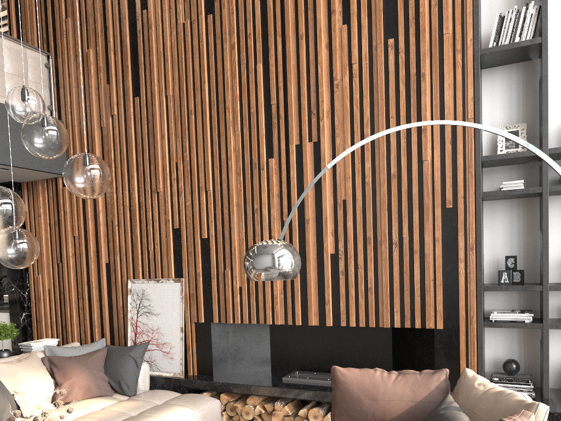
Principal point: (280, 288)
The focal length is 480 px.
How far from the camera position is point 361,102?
3989mm

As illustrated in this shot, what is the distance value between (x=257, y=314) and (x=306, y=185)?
4.19 ft

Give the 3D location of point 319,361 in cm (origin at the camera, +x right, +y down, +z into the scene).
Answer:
(39, 73, 479)

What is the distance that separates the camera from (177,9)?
4657 millimetres

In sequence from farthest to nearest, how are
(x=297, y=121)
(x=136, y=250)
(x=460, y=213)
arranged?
(x=136, y=250), (x=297, y=121), (x=460, y=213)

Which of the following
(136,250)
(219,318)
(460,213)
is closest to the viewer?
(460,213)

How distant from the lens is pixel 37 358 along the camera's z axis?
174 inches

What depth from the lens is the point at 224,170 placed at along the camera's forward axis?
457cm

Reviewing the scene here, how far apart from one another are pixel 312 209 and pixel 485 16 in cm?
213

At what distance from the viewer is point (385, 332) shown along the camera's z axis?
14.7 feet

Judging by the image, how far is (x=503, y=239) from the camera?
4.05 meters

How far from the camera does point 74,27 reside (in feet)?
17.3

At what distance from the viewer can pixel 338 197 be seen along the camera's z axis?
412 centimetres

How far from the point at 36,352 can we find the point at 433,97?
4.21 meters

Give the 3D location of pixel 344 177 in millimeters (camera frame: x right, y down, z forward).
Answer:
(548, -946, 4079)

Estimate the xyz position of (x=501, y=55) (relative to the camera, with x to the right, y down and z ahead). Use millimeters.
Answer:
(1725, -1821, 3741)

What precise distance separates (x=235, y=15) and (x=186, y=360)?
3338mm

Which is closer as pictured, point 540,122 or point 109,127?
point 540,122

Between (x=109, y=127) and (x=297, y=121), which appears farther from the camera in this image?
(x=109, y=127)

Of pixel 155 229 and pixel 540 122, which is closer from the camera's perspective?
pixel 540 122

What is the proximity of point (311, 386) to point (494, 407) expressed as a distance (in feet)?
6.58

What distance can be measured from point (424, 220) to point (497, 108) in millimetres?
1179

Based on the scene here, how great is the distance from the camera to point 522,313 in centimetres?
378
